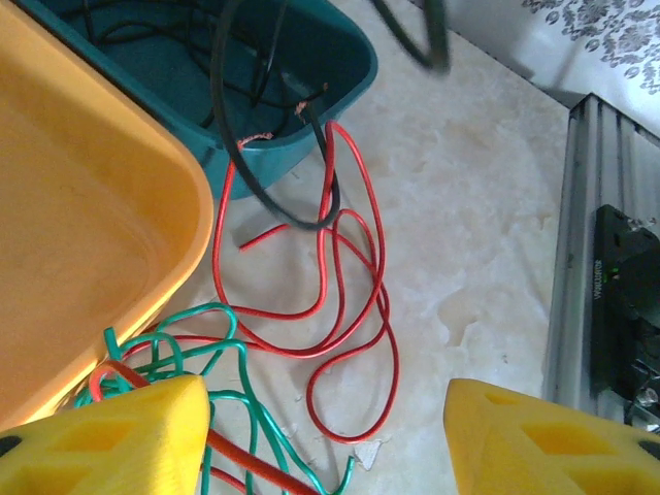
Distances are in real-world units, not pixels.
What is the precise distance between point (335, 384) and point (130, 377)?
0.396 ft

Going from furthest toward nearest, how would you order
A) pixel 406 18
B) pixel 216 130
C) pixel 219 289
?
pixel 406 18 > pixel 216 130 > pixel 219 289

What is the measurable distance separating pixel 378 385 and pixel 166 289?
135 millimetres

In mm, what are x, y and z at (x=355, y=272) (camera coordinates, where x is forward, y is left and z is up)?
(259, -20, -14)

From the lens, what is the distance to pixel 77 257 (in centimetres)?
20.0

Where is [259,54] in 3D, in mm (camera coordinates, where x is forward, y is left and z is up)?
(316, 50, 154)

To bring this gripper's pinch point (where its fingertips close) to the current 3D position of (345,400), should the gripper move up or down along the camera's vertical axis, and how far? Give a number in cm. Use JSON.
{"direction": "down", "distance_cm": 4.6}

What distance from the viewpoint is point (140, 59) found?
0.278 meters

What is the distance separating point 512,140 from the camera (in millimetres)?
399

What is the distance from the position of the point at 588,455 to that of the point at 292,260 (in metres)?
0.197

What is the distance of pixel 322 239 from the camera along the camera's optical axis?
0.242 meters

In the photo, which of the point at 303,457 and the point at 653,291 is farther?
the point at 653,291

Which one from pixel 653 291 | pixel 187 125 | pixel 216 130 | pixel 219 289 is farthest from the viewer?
pixel 653 291

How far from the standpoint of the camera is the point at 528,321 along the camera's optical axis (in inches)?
11.44

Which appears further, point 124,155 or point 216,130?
point 216,130

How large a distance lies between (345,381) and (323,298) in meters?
0.048

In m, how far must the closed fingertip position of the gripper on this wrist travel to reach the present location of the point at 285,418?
0.121

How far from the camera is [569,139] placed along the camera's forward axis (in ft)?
1.450

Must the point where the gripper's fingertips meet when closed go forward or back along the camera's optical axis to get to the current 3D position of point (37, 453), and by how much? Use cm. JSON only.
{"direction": "back", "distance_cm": 3.3}

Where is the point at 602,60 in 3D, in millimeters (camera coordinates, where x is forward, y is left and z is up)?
(488, -340, 232)

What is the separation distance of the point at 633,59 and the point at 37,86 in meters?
0.597

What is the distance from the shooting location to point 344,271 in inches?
10.10

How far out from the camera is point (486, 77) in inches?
17.40

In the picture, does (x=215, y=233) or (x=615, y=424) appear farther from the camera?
(x=215, y=233)

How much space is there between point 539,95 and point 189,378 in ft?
1.697

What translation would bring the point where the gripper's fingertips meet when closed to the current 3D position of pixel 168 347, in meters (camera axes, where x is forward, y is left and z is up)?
(0.105, 0.077, -0.013)

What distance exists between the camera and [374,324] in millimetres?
246
